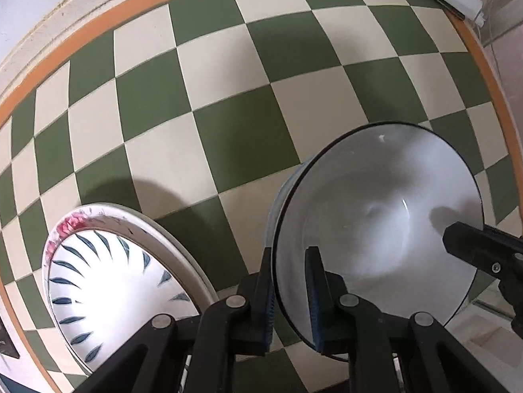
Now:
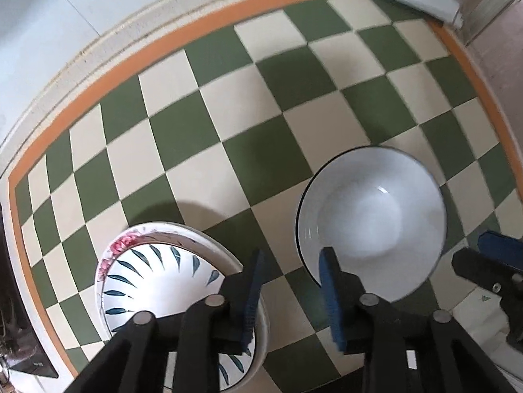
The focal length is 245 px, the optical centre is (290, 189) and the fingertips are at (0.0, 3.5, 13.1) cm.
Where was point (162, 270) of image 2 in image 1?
[111, 261]
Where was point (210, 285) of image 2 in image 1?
[164, 285]
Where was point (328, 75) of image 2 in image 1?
[331, 46]
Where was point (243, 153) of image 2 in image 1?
[216, 128]
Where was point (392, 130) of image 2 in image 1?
[399, 120]
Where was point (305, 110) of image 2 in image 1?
[299, 83]
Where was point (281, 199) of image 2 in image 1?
[256, 187]
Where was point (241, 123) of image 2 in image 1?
[218, 91]
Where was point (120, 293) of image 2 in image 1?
[67, 281]
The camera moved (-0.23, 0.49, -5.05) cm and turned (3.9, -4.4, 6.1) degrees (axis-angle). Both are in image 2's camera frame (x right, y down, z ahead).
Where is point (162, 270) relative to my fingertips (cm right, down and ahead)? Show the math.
In image 1: (111, 261)
Lens distortion: too large to triangulate
Estimated depth ≈ 22.3 cm
Right of the camera ≈ -13.5 cm
Down from the camera ≈ 8.6 cm
From the fingertips = (right, down, depth) - fingertips = (-13.5, 8.6, 22.3) - (0.0, 3.5, 13.1) = (-13.5, 5.1, 9.2) cm
Between the fingers? no
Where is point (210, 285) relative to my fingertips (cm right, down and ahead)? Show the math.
In image 1: (164, 285)
Lens distortion: too large to triangulate
Estimated depth ≈ 21.9 cm
Right of the camera ≈ -7.8 cm
Down from the camera ≈ 9.5 cm
From the fingertips = (right, down, depth) - fingertips = (-7.8, 9.5, 21.9) - (0.0, 3.5, 13.1) = (-7.8, 6.0, 8.8) cm
Between the fingers? no
